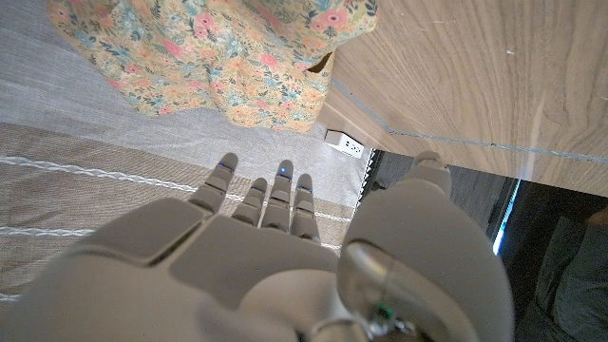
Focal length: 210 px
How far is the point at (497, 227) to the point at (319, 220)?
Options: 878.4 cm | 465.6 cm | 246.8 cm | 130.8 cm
130.8 cm
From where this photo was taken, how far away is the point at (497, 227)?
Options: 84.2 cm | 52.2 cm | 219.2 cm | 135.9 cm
135.9 cm
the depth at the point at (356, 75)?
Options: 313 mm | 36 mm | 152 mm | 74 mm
313 mm
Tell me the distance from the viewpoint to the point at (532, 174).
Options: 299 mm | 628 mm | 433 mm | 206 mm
433 mm
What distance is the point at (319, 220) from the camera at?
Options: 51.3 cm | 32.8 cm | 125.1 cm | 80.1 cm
80.1 cm
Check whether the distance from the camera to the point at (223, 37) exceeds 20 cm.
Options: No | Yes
Yes
